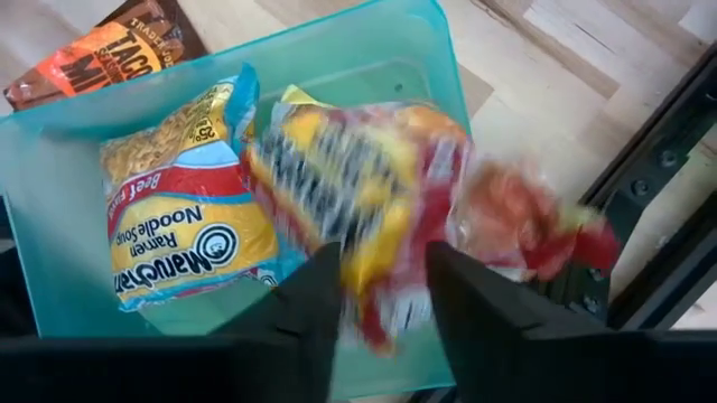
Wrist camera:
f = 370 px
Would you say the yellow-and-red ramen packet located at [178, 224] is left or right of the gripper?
left

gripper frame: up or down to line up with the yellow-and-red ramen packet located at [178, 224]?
down

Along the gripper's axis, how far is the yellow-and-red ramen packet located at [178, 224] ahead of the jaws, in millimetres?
79

